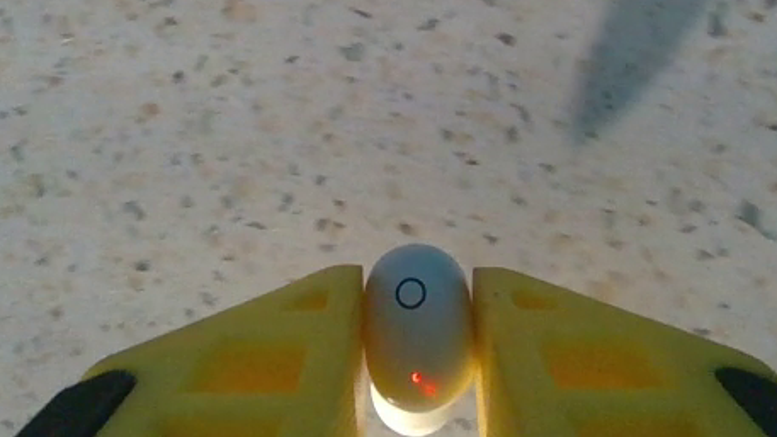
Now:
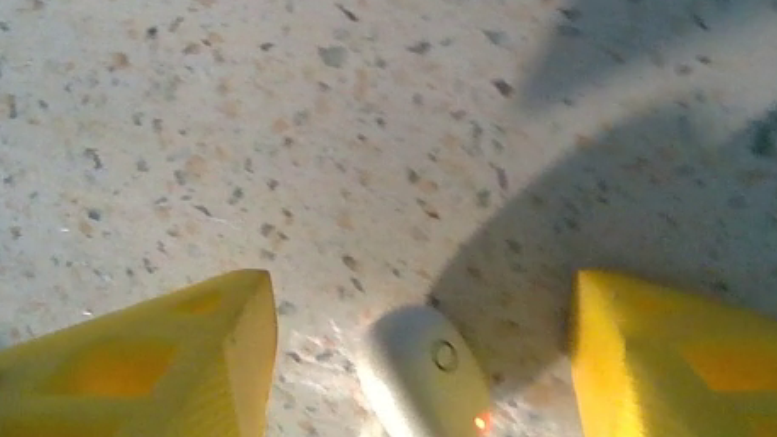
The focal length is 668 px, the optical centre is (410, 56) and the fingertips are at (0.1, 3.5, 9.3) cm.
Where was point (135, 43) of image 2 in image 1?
[162, 90]
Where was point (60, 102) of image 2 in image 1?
[91, 167]
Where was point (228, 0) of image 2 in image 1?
[249, 29]
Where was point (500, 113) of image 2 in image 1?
[508, 59]
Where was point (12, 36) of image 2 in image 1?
[31, 118]
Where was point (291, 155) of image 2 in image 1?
[332, 149]
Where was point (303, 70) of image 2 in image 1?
[329, 71]
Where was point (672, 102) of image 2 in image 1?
[641, 14]
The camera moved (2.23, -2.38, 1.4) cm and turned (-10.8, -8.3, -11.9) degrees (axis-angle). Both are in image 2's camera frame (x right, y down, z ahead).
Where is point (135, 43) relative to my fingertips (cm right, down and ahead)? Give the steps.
Match in image 1: (162, 90)
Lens distortion: small
Corrected for the turn = (162, 90) rotated by (10.8, 8.3, 11.9) degrees = (275, -76)
Parallax in x = 275 - 135 = 140 px
Pixels from centre = 275 - 410 = -135 px
Depth = (focal length * move right - pixels from centre * move ahead) / parallax = (668 * 2.23 - (-135) * 1.4) / 140 = (1489.64 - (-189)) / 140 = 1678.64 / 140 = 12.0 cm
Right of the camera = (x - centre x) * depth / focal length = (135 - 410) * 12.0 / 668 = -4.9 cm
Down from the camera = (y - centre y) * depth / focal length = (43 - 56) * 12.0 / 668 = -0.2 cm
Offset = (right, down, depth) - fingertips = (-4.9, -0.2, 12.0) - (0.1, 3.5, 9.3) = (-5.0, -3.7, 2.7) cm
Between the fingers? no
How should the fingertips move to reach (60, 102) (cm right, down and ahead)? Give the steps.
Match in image 1: (91, 167)
Lens distortion: small
Corrected for the turn = (91, 167) rotated by (10.8, 8.3, 11.9) degrees = (201, -16)
Parallax in x = 201 - 60 = 141 px
Pixels from centre = 201 - 410 = -209 px
Depth = (focal length * move right - pixels from centre * move ahead) / parallax = (668 * 2.23 - (-209) * 1.4) / 141 = (1489.64 - (-292.6)) / 141 = 1782.24 / 141 = 12.6 cm
Right of the camera = (x - centre x) * depth / focal length = (60 - 410) * 12.6 / 668 = -6.6 cm
Down from the camera = (y - centre y) * depth / focal length = (102 - 56) * 12.6 / 668 = 0.9 cm
Offset = (right, down, depth) - fingertips = (-6.6, 0.9, 12.6) - (0.1, 3.5, 9.3) = (-6.7, -2.6, 3.3) cm
Between the fingers? no
